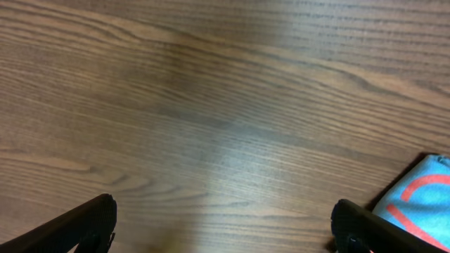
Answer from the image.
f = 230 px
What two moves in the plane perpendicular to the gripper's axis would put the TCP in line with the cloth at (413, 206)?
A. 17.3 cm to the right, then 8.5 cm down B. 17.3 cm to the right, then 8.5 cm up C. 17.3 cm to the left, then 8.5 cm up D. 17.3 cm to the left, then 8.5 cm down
A
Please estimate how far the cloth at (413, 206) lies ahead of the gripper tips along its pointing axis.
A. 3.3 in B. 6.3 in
A
